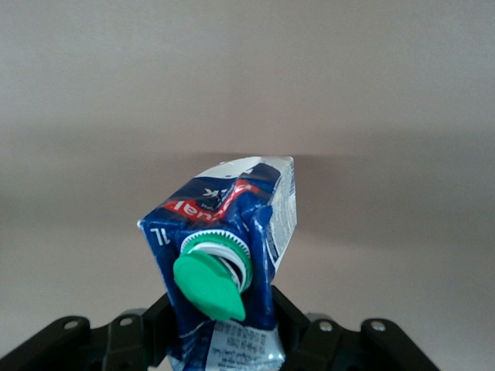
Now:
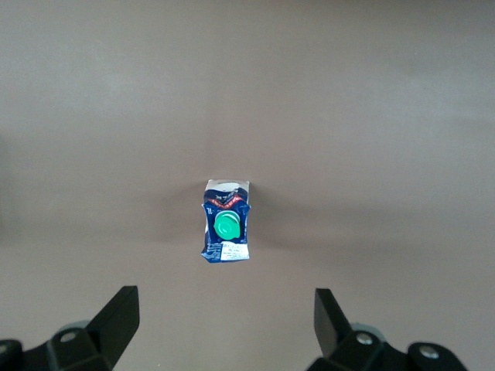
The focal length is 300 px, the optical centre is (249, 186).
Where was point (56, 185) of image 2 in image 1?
[22, 175]
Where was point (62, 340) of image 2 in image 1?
on the gripper
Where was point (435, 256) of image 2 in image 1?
out of view
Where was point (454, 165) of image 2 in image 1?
out of view
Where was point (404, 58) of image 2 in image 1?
out of view
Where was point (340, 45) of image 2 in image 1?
out of view
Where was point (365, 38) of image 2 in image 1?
out of view
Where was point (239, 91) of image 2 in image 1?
out of view
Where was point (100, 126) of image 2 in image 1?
[60, 83]
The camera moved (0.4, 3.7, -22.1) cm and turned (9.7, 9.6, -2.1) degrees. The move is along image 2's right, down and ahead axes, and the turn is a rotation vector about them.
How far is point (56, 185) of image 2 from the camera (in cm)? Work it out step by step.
Match in image 1: (22, 175)
Lens distortion: small
Without the rotation = (22, 175) rotated by (-9.7, -9.6, 2.1) degrees = (-72, 218)
Parallax in x = -72 - 56 = -128 px
Pixels from centre = -72 - 249 = -321 px
Depth = (focal length * move right - pixels from centre * move ahead) / parallax = (300 * 0.4 - (-321) * (-22.1)) / (-128) = (120 - 7094.1) / (-128) = -6974.1 / (-128) = 54.5 cm
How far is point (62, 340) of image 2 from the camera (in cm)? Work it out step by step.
Match in image 1: it moves with the camera, so can't triangulate
Depth by eye ≈ 10.4 cm
